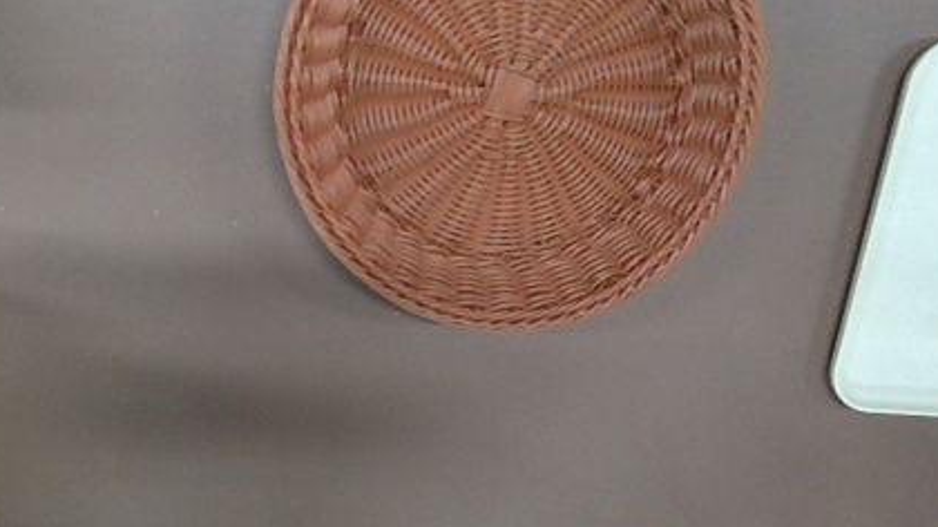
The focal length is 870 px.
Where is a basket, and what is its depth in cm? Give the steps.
Pixel: (519, 94)
Edge pixels: (275, 77), (762, 77)
Size in the image = 762 - 275 = 487 px
Physical size ≈ 29.1 cm
Distance from the camera = focal length · physical size / size in the image = 870 · 29.1 / 487 = 52.0 cm
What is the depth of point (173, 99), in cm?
56.5
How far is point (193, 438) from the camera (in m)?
0.637
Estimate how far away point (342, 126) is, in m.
0.559
